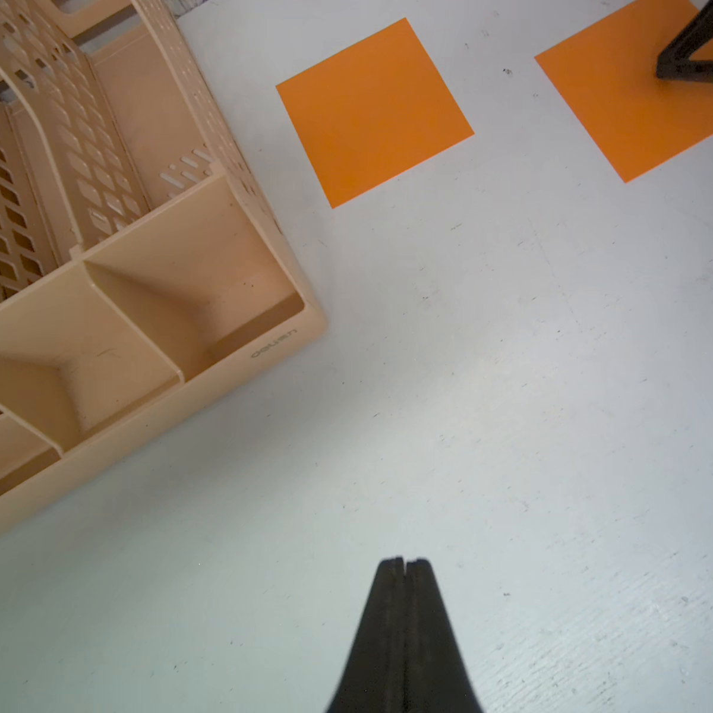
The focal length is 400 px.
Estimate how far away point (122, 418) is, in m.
0.248
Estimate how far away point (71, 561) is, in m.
0.263
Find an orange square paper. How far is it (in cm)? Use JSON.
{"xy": [371, 105], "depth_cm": 31.3}
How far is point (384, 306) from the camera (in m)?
0.278
